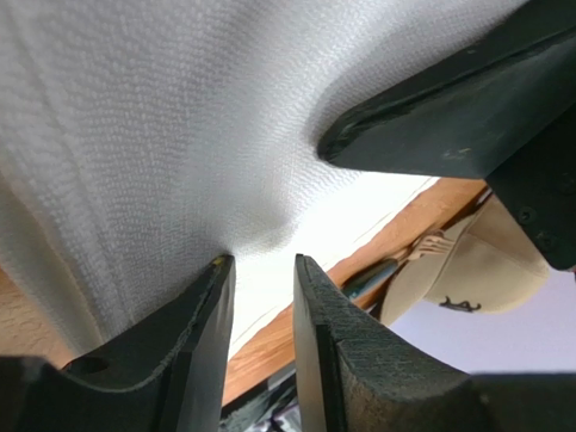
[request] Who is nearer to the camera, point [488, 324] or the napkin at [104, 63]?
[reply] the napkin at [104, 63]
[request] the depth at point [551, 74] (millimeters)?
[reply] 125 mm
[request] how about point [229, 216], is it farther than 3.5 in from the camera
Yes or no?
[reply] yes
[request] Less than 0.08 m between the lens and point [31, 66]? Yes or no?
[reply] yes
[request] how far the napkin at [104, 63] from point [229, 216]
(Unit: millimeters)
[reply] 67 mm
